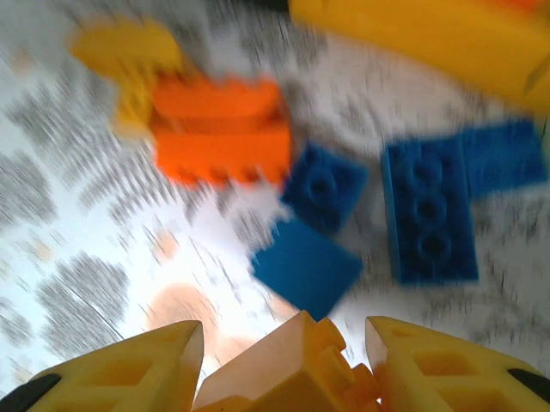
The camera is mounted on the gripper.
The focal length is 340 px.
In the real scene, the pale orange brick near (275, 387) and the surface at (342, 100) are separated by 0.15 meters, point to point.
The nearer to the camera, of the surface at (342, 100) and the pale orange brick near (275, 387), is the pale orange brick near (275, 387).
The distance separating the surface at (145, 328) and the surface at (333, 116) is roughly 0.15 meters.
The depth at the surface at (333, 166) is 0.15 meters.
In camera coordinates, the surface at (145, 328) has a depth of 0.18 meters.
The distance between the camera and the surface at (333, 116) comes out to 0.18 meters.
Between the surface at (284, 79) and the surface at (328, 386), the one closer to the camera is the surface at (328, 386).
